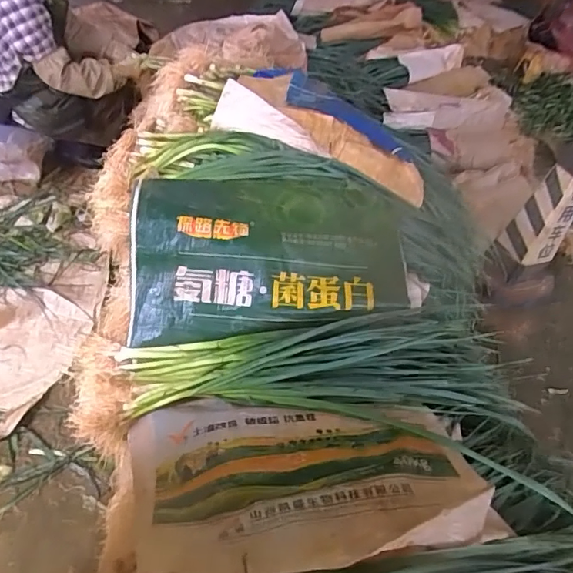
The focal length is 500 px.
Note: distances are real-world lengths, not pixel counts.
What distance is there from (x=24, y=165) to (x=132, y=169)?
1.078 metres

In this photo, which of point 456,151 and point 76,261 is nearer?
point 76,261

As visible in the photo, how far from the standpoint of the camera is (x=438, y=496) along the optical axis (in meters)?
0.692

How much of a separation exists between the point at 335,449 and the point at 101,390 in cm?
40.7

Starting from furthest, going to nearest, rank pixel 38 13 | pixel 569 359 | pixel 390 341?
pixel 569 359 > pixel 38 13 > pixel 390 341

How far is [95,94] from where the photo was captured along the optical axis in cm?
179.5

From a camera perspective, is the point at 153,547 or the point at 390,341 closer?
the point at 153,547

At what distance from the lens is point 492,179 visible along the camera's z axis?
223.2 cm

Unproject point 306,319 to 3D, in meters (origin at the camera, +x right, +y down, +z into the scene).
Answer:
(0.039, 0.065, 0.985)

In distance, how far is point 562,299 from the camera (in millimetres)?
2012

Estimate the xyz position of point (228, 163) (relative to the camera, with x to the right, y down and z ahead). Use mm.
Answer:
(-129, -273, 1111)

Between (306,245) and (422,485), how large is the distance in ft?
1.655

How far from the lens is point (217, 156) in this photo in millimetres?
1114

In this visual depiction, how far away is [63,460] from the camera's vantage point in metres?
1.295

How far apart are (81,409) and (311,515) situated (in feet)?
1.436

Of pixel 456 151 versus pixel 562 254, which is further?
pixel 456 151

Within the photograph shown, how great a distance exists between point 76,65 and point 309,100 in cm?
96.8

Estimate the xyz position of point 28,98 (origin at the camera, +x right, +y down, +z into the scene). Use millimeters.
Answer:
(-919, -669, 1774)

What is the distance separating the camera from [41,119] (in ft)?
6.154

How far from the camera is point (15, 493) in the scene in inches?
48.73

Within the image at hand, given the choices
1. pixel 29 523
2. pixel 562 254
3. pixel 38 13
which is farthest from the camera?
pixel 562 254

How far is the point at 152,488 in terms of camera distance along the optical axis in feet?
2.403

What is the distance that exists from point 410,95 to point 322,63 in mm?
645
